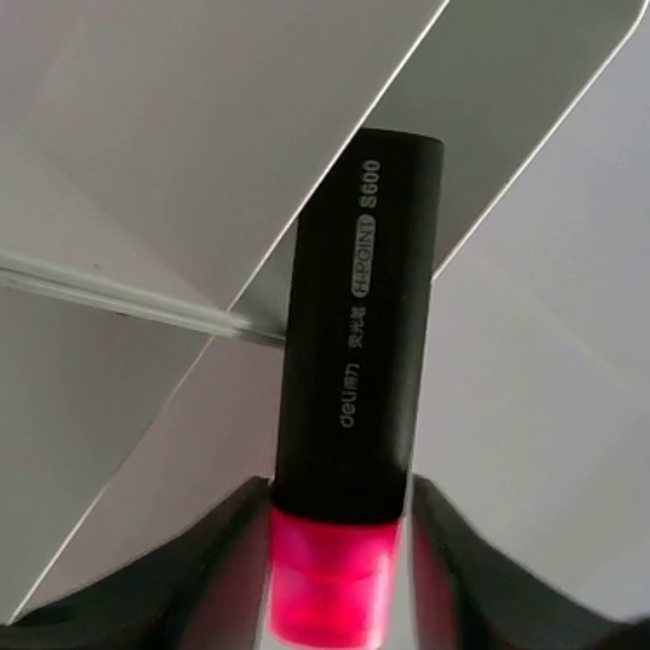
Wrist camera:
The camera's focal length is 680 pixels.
Question: Looking at the gripper, is the small white-grey plastic tray located at [141, 141] off to its left or its right?
Answer: Left.

Question: Is the black plastic highlighter located at [353, 365] less than 5 centimetres away from the gripper tips or not?
Answer: Yep.

Question: Given the gripper's current pointing direction, how far ahead of the fingertips is the small white-grey plastic tray located at [141, 141], in cm?
Answer: 2.3 centimetres.

